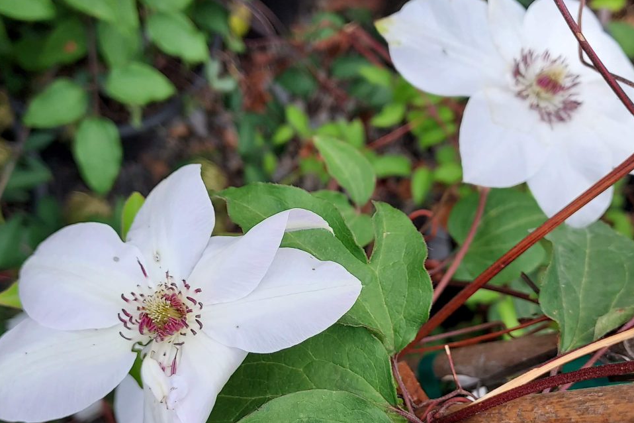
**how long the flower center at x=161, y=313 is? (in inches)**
1.2 in.

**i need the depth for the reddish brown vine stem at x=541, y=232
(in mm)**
297 mm.

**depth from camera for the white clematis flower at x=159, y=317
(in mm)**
296 mm.

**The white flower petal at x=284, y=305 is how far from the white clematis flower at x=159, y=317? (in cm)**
5.5 cm.

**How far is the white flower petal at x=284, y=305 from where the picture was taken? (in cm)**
26.9 cm.

